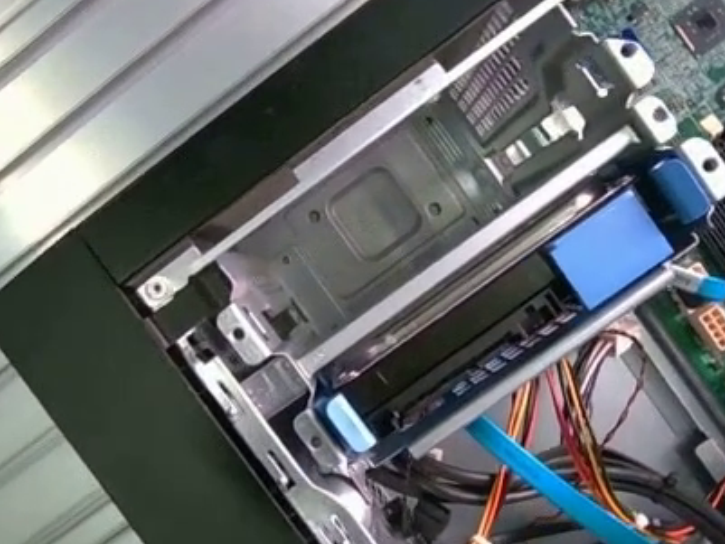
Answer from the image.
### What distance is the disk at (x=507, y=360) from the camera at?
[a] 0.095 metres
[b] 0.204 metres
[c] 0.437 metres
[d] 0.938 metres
b

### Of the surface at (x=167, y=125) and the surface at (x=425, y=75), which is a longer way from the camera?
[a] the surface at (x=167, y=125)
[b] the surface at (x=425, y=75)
a

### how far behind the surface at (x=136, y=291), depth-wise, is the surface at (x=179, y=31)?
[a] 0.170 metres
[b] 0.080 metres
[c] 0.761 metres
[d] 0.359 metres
a

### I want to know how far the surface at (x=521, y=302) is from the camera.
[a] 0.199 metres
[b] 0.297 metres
a

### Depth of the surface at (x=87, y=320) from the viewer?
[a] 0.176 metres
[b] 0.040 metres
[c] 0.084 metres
a

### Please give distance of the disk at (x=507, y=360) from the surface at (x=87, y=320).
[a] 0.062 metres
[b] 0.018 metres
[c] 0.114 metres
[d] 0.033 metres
c

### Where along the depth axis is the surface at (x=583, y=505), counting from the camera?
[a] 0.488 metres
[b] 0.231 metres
b

